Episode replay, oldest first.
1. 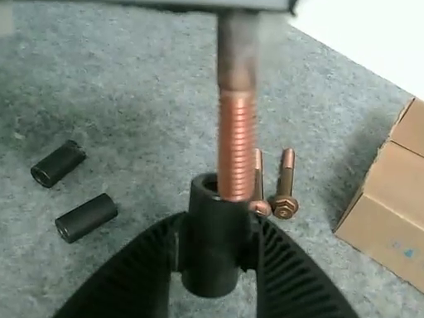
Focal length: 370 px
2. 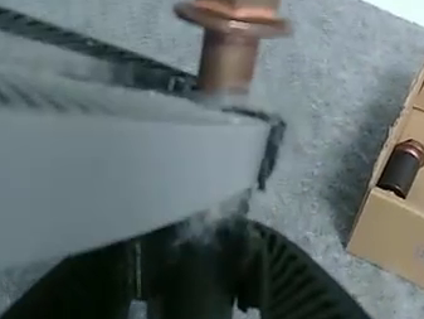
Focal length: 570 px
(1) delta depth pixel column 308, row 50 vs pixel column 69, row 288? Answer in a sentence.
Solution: Pixel column 308, row 50 is 35.8 centimetres farther back.
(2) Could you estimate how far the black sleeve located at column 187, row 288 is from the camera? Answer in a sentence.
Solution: I'd say 11.8 centimetres.
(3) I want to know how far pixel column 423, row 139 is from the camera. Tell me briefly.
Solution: Close to 39.1 centimetres.
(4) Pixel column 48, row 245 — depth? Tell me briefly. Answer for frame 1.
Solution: About 23.4 centimetres.
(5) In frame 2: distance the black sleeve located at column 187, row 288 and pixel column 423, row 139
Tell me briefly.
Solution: Close to 31.5 centimetres.
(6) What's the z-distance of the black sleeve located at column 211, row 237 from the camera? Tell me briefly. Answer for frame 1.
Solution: Approximately 11.1 centimetres.
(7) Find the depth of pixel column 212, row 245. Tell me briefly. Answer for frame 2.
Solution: Somewhere near 11.5 centimetres.
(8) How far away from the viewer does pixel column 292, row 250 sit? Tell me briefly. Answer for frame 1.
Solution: Around 10.6 centimetres.
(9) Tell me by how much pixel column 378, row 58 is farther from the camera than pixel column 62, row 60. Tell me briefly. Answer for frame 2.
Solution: Around 34.9 centimetres, I think.
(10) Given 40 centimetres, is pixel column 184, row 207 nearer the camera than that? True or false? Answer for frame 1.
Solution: True.
